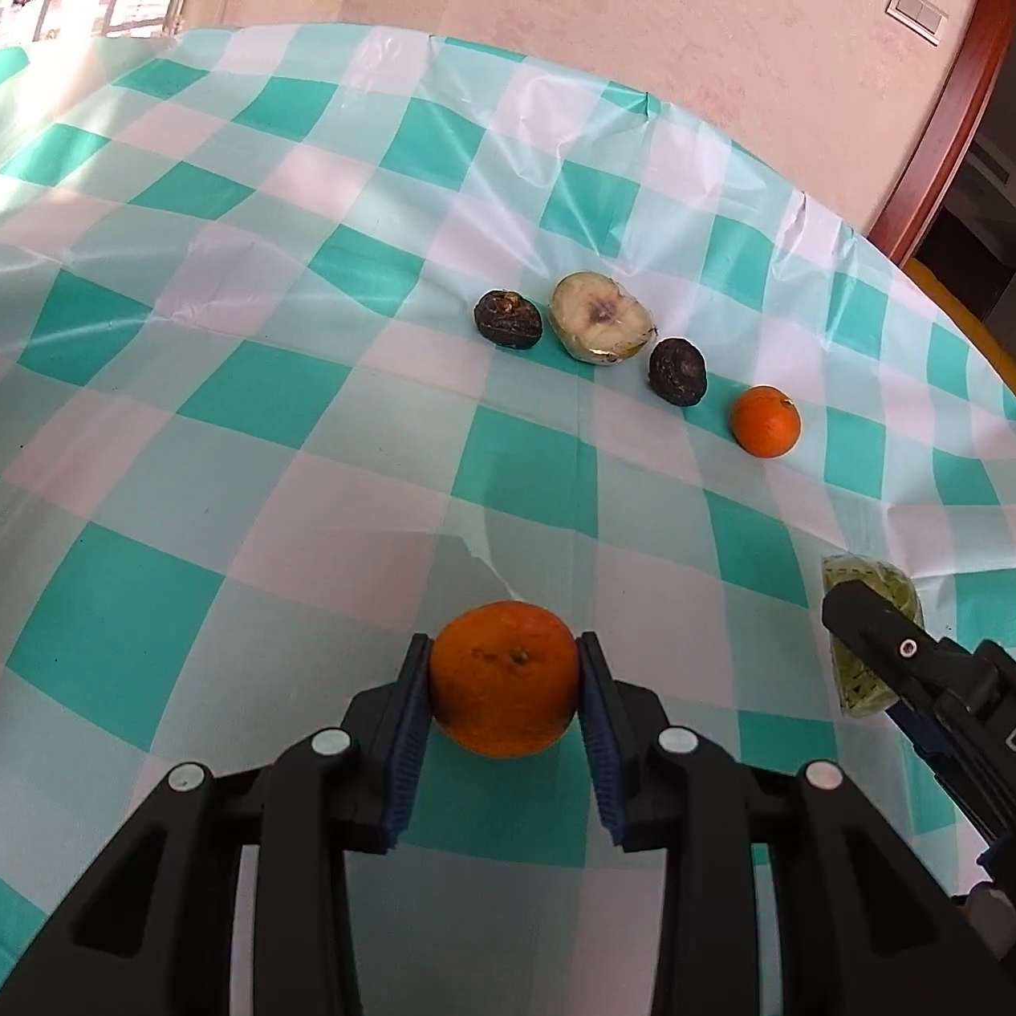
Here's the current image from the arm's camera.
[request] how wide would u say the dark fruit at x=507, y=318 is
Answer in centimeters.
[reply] Around 3.9cm, I'd say.
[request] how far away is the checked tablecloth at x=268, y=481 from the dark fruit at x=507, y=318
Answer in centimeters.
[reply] Looks like 15.4cm.
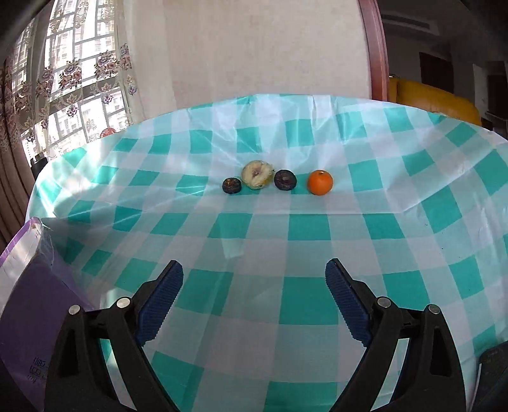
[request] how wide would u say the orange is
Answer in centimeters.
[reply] Around 4.5cm, I'd say.
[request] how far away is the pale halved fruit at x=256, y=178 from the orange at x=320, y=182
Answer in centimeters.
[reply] Looks like 11.6cm.
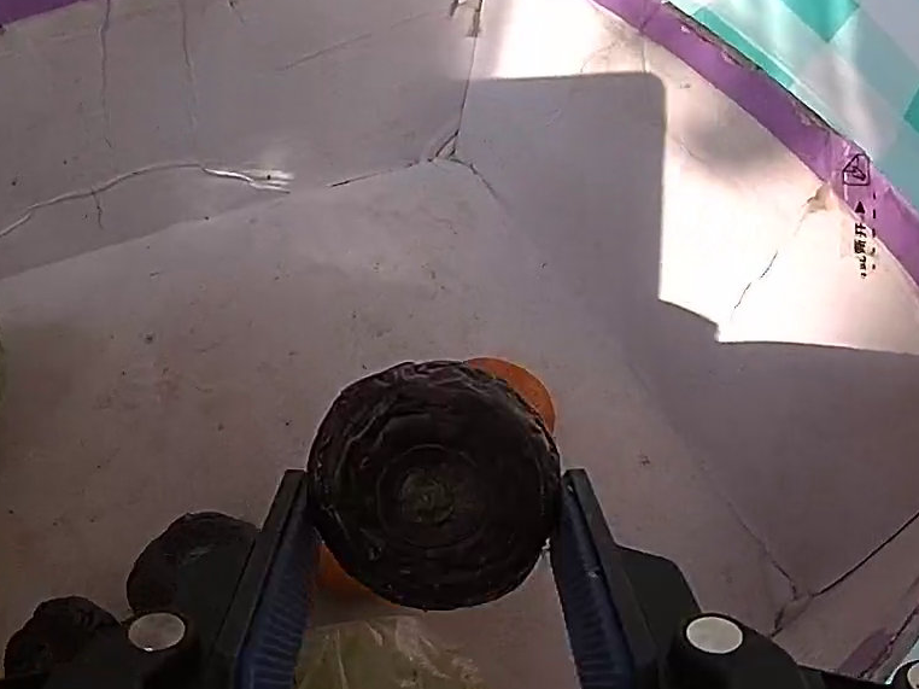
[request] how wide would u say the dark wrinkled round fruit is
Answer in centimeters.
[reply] Around 3.9cm, I'd say.
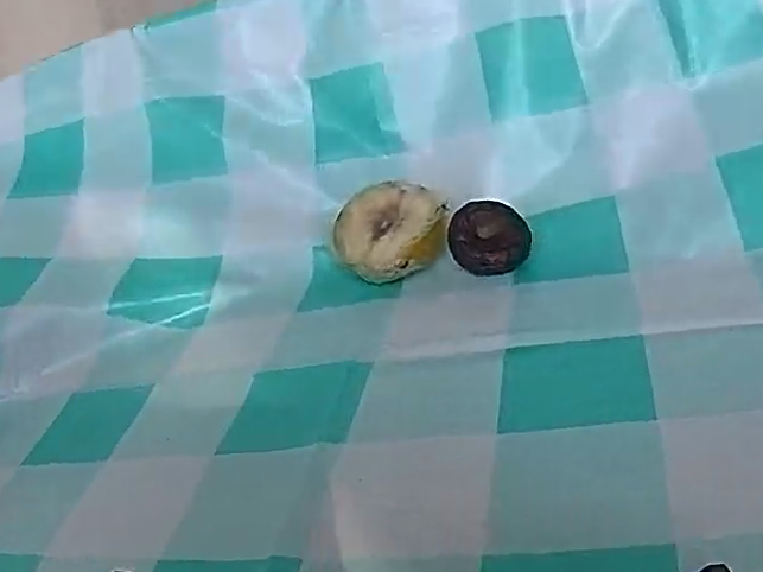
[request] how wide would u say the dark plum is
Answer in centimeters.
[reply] Around 4.2cm, I'd say.
